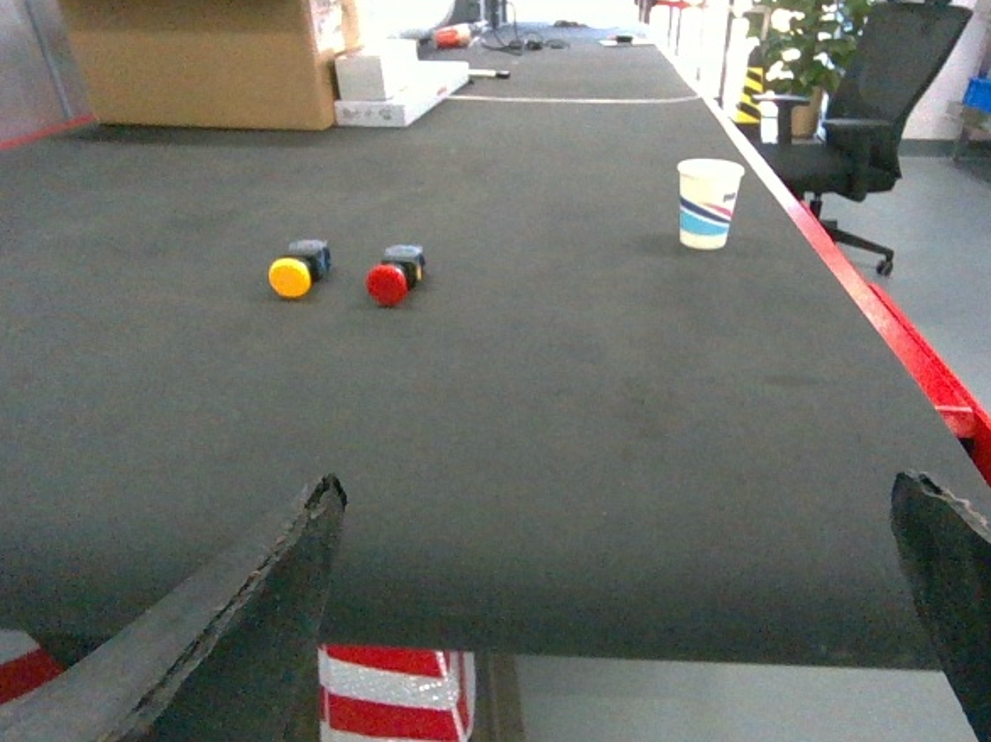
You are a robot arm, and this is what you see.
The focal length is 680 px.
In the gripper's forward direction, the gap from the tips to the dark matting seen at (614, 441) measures 305mm.
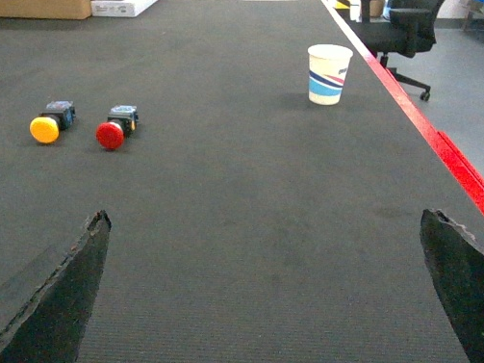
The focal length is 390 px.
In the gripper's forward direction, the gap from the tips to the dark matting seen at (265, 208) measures 268mm.
